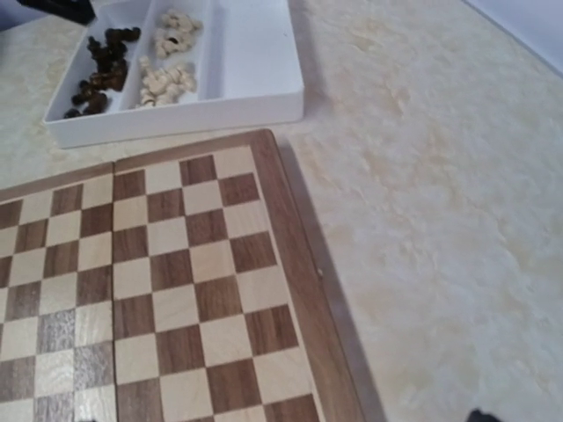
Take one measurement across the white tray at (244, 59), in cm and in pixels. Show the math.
Actual size ≈ 27.4 cm
Edge pixels: (63, 78), (296, 50)
Size in pixels = √((296 - 63)² + (78 - 50)²) = 235 px
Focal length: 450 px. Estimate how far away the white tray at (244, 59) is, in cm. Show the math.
Distance from the camera = focal length · actual size / size in pixels = 450 · 27.4 / 235 = 52.5 cm
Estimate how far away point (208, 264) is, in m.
0.31
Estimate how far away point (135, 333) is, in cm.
28.4
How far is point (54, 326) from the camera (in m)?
0.29
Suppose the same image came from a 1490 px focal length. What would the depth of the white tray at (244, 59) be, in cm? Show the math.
Distance from the camera = focal length · actual size / size in pixels = 1490 · 27.4 / 235 = 173.7 cm
